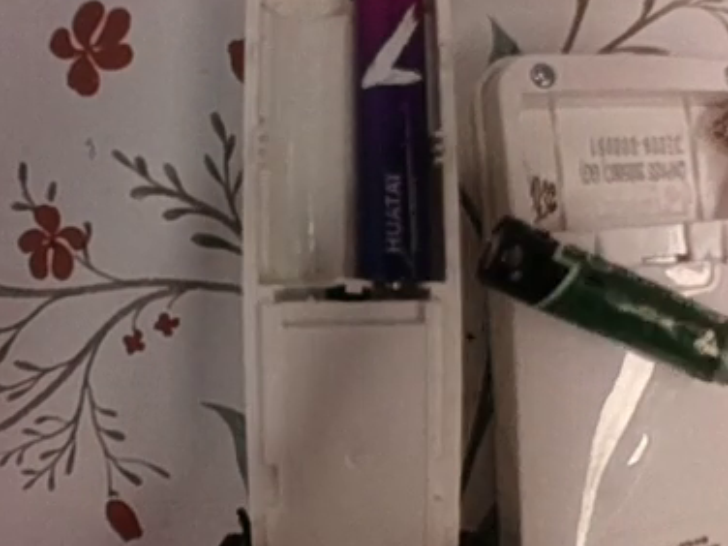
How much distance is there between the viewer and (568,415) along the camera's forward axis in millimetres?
93

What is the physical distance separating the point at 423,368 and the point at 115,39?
3.02 inches

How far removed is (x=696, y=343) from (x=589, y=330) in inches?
0.66

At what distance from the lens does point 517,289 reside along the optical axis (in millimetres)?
90

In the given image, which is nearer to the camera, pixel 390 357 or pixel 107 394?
pixel 390 357

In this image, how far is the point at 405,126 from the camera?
0.281 ft

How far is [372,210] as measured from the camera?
0.283 feet

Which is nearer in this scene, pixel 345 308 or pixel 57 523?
pixel 345 308

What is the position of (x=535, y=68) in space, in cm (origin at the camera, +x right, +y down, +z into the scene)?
(2.7, -3.1, 9.6)

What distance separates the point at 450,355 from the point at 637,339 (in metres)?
0.028

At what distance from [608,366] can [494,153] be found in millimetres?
37

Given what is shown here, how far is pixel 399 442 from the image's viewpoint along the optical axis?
3.36 inches

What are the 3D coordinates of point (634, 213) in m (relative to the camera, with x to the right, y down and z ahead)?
(0.043, -0.009, 0.098)

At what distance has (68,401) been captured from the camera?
0.106 metres

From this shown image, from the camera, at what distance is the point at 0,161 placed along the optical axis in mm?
105

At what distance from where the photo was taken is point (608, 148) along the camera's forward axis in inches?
3.93

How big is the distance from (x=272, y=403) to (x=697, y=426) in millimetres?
66

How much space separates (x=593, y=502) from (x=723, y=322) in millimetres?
33

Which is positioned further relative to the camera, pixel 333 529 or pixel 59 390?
pixel 59 390

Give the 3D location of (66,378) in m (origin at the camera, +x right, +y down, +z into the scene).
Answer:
(-0.051, 0.019, 0.106)

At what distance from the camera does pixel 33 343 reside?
0.345 ft
